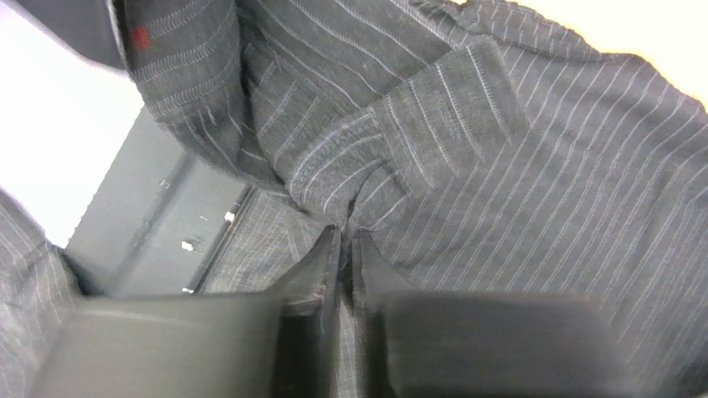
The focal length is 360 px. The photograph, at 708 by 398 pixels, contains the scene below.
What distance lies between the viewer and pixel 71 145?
1.013 feet

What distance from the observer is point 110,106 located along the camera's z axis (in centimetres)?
30.7

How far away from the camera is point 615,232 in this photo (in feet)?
0.93

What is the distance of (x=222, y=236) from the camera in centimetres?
30.2

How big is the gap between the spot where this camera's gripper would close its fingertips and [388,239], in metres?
0.15

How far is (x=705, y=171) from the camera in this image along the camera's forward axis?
0.912ft

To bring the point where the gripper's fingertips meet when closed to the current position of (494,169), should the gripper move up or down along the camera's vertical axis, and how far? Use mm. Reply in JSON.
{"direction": "up", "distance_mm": 40}

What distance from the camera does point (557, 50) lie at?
28.3 centimetres

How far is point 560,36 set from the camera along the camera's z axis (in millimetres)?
282

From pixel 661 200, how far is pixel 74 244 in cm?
49.0

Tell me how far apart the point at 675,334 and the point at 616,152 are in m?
0.15

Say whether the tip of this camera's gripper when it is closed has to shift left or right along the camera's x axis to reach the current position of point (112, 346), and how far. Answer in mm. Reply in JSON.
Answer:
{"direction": "left", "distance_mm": 21}

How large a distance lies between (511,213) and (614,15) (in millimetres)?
179

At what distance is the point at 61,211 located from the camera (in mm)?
308

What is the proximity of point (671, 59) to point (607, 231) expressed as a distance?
0.478 ft

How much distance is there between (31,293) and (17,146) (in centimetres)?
13.0

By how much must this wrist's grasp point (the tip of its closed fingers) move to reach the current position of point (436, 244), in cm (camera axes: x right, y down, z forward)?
(7.2, 2.0, 14.1)

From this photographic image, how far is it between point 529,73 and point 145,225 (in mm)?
343

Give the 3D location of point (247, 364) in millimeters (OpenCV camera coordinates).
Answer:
(-11, 18, 38)

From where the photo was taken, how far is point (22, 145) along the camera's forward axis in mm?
311

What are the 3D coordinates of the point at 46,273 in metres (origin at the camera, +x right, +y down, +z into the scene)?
(-0.256, 0.064, 0.298)

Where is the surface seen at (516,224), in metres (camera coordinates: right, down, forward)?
(0.135, 0.021, 0.287)
